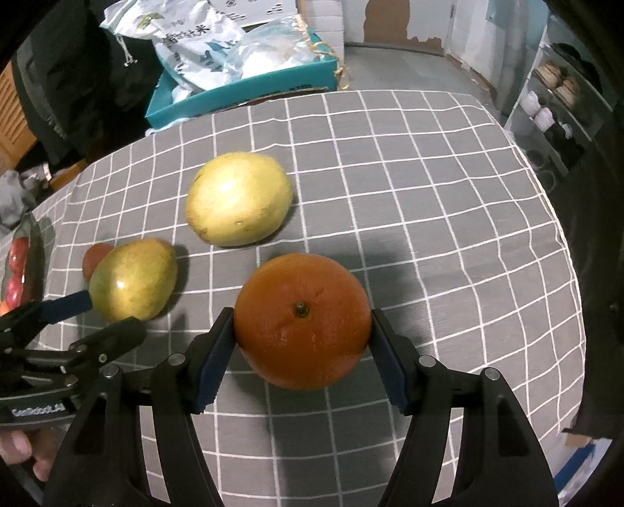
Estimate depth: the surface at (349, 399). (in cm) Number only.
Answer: 13.7
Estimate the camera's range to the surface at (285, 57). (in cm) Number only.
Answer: 32.7
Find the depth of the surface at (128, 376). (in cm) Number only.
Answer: 6.1
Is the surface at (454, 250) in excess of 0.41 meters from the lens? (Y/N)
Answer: N
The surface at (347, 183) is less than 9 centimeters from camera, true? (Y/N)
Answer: N
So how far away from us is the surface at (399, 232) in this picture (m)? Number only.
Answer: 0.181
